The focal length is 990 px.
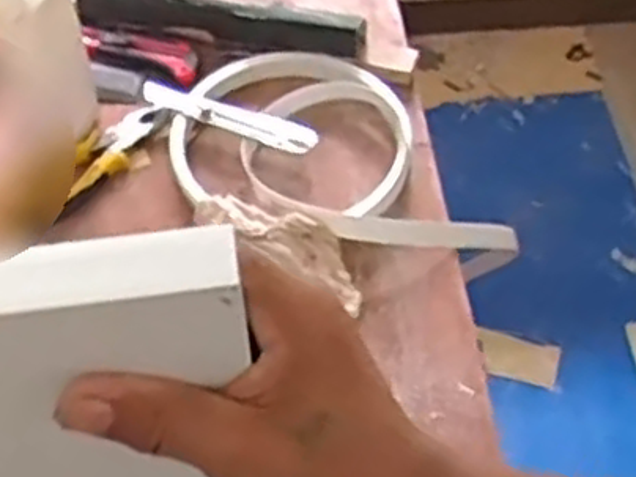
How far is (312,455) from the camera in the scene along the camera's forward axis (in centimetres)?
31.6

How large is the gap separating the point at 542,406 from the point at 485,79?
0.738 m

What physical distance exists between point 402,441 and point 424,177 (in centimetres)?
65.6

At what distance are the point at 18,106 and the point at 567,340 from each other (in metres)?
1.076

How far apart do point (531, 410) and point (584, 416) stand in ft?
0.287

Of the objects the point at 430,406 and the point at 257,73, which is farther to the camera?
the point at 257,73

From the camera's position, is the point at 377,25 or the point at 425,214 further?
the point at 377,25

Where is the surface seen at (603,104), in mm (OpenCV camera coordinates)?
(583, -273, 2023)

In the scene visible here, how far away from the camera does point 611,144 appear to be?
1951mm

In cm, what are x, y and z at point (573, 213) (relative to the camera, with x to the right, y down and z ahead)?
(47.8, -4.7, 184.6)

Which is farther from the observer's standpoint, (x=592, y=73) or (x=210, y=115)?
(x=592, y=73)

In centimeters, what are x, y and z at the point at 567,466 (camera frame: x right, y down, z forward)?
(39.5, 36.1, 155.3)

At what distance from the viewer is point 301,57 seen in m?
1.019

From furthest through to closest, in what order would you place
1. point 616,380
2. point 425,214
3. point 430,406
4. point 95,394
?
point 616,380 > point 425,214 > point 430,406 > point 95,394

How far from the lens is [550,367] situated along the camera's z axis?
167.8 centimetres

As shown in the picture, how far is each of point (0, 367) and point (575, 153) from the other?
1768mm

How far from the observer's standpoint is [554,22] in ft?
6.874

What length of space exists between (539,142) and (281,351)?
1724 mm

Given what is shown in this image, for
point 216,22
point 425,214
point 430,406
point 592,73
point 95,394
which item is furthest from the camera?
point 592,73

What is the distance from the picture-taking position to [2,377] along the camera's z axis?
299 mm

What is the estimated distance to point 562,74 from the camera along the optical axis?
2072mm

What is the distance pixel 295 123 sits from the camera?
3.098 ft

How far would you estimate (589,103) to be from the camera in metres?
2.030
